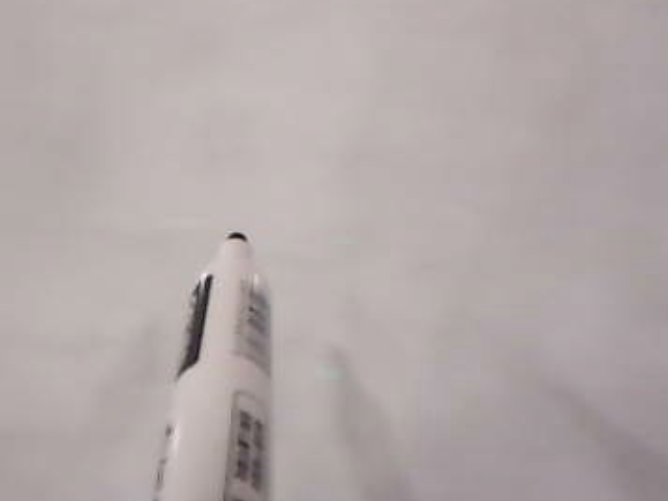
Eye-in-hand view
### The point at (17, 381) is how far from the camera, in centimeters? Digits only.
30

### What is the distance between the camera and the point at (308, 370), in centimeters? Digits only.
27

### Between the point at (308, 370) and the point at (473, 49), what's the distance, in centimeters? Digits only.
11

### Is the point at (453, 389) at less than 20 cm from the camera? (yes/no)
No

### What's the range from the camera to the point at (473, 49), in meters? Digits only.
0.24

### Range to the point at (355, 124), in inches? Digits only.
10

